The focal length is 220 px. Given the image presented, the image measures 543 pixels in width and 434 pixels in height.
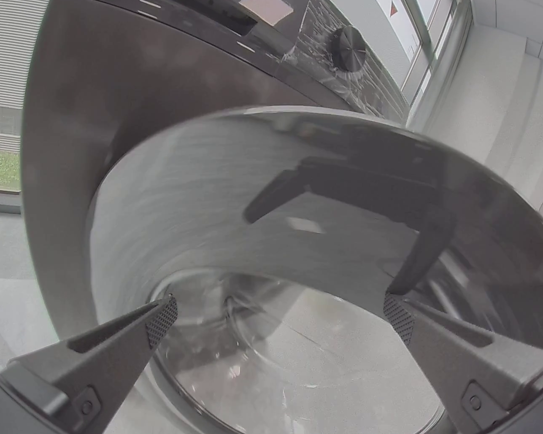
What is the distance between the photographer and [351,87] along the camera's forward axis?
25.9cm

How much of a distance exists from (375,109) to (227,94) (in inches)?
10.16

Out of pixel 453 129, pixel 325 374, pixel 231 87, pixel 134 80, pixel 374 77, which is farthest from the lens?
pixel 453 129

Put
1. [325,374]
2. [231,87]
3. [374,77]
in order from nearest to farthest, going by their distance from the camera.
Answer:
[231,87] → [374,77] → [325,374]

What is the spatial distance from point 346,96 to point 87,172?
0.318 m

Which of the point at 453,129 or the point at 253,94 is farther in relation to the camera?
the point at 453,129

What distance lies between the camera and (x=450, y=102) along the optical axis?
65.81 inches

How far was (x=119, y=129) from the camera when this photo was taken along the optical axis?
0.157 metres

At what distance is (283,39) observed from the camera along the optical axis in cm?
17.5

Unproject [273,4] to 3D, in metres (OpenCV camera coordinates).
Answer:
(0.001, -0.194, 0.145)

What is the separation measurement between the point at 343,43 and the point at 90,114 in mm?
277

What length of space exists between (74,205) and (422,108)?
8.348 ft

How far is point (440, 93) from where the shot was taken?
162.5 cm

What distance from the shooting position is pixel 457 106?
1.638m

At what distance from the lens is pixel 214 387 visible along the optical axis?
0.531 meters

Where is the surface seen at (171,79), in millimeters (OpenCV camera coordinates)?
(-86, -115, 155)

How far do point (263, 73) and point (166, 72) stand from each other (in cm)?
9.7

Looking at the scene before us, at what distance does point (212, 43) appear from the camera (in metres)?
0.150

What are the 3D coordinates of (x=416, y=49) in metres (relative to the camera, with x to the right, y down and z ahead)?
(1.372, -1.522, 1.444)

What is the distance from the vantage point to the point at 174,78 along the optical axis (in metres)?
0.155

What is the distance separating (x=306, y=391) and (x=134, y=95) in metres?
0.856

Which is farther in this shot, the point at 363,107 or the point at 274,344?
the point at 274,344

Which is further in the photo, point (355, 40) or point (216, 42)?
point (355, 40)
